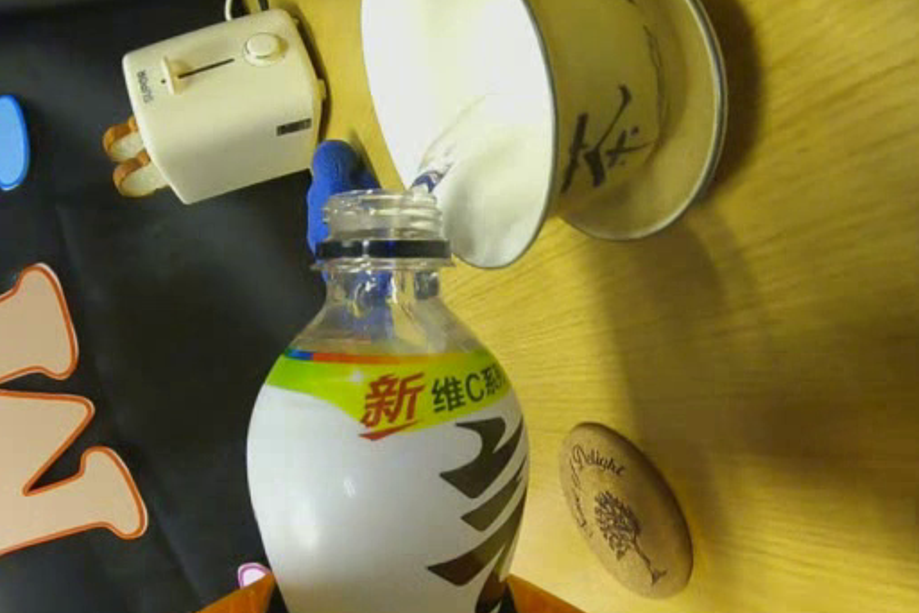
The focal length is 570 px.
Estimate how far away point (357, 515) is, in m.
0.092
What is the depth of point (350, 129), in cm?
38.9
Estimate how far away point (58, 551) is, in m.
0.541
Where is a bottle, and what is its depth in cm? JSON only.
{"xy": [387, 431], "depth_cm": 9.2}
